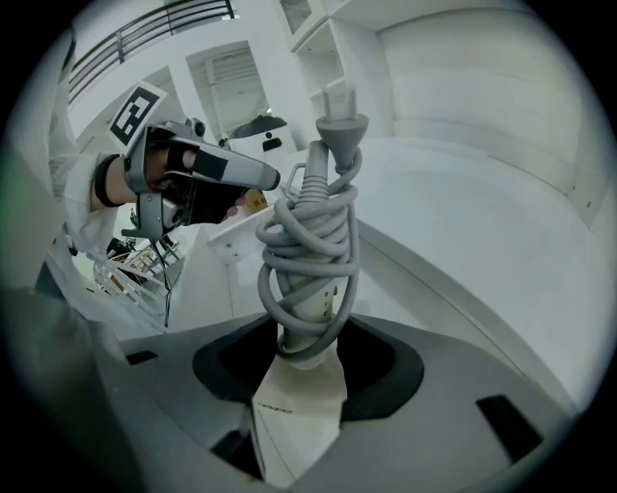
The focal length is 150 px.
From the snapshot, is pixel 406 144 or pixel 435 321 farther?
pixel 406 144

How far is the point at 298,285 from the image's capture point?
78mm

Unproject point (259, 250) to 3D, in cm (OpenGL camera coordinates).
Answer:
(-12.0, -1.4, -33.7)

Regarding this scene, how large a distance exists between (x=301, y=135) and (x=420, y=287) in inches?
55.30

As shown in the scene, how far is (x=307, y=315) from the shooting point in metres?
0.08

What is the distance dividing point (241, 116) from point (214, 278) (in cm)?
520.9

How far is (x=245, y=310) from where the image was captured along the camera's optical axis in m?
0.23

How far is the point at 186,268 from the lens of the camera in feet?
0.55

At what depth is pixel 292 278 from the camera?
0.260 feet

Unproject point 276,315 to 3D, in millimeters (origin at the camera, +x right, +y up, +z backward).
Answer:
(-19, -40, -76)

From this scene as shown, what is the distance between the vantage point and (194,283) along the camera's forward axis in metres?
0.17

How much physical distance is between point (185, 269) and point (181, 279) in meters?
0.02

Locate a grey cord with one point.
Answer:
[307, 252]

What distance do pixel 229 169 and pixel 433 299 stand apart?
28.1cm

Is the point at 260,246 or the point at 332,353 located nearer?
the point at 332,353

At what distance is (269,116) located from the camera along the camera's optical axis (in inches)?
34.95

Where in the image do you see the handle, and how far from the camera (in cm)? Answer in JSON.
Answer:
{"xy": [310, 306], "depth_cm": 7.9}

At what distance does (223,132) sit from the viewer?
11.170 feet

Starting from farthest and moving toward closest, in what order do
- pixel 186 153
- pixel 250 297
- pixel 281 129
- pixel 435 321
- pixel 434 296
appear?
pixel 281 129, pixel 250 297, pixel 434 296, pixel 435 321, pixel 186 153
